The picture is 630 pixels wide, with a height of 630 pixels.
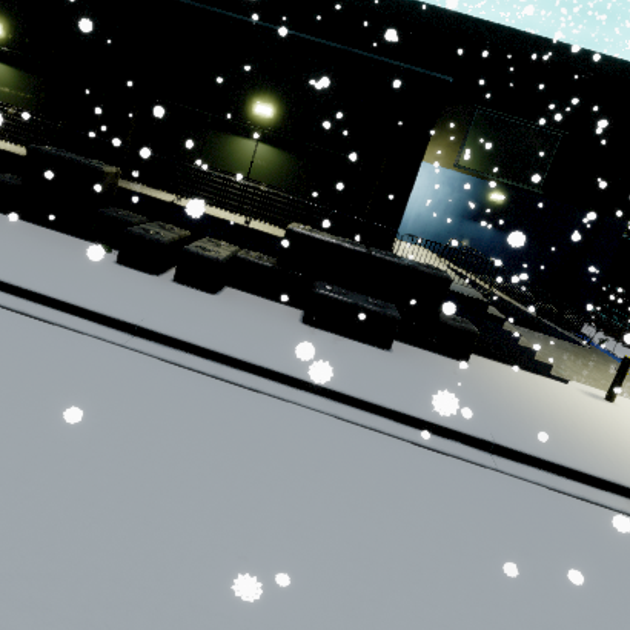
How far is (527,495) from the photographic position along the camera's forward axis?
24.5ft

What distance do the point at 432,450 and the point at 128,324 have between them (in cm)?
517

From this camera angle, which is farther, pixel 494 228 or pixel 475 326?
pixel 494 228

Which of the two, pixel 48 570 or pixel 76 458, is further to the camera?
pixel 76 458

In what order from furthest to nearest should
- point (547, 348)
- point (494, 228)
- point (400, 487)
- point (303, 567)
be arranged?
point (494, 228), point (547, 348), point (400, 487), point (303, 567)

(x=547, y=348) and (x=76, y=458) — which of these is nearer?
(x=76, y=458)

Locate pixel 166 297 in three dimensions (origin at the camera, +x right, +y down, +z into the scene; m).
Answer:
(-2.94, -0.38, 9.58)

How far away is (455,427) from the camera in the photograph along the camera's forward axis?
8154 millimetres

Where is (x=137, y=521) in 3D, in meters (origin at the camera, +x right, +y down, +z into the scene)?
(-1.62, 1.85, 4.60)

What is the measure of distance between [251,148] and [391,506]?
411 inches

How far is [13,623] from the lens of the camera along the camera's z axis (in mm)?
3446

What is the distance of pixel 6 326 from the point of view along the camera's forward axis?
7063 mm

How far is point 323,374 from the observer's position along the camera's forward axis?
10.6ft

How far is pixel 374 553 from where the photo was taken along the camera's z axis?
528 cm

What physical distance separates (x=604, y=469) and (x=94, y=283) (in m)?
9.31

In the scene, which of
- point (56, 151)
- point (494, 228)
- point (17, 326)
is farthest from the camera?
point (494, 228)

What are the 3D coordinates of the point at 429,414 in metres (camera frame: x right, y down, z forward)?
(1.83, 1.55, 8.28)

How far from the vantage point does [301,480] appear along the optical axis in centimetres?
602

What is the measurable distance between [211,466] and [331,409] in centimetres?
257

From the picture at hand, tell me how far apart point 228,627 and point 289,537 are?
1.19 m

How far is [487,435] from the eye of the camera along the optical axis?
27.1 ft

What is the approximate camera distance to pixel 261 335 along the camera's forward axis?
365 inches

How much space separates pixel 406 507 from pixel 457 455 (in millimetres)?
1909
